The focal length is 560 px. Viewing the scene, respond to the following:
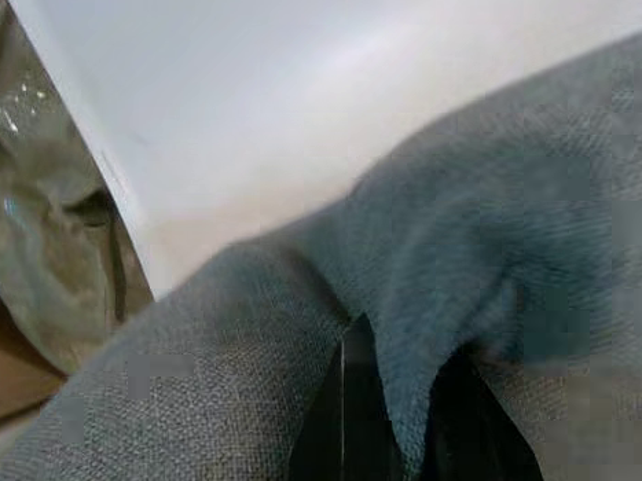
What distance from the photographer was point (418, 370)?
0.07 metres

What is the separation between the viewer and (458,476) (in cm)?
6.5

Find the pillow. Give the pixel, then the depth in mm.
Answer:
[567, 296], 77 mm

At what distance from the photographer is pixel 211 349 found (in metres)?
0.10

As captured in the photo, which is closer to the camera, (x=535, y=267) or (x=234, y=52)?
(x=535, y=267)

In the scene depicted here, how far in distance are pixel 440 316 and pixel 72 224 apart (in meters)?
0.48

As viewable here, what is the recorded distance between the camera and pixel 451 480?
6.5 centimetres

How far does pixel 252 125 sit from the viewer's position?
38.5cm

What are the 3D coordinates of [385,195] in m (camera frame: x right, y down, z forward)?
(0.012, -0.008, 0.102)

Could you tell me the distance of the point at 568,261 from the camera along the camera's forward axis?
74mm

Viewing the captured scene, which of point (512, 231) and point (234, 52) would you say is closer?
point (512, 231)

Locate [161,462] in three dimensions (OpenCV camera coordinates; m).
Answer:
(-0.024, 0.033, 0.082)

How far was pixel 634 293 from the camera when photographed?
7.5cm

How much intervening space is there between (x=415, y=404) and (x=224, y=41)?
13.43 inches

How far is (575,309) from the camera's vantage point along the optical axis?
0.08 metres

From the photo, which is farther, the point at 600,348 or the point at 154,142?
the point at 154,142

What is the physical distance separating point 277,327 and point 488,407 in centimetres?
4.5

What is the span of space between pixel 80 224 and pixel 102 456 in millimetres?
430
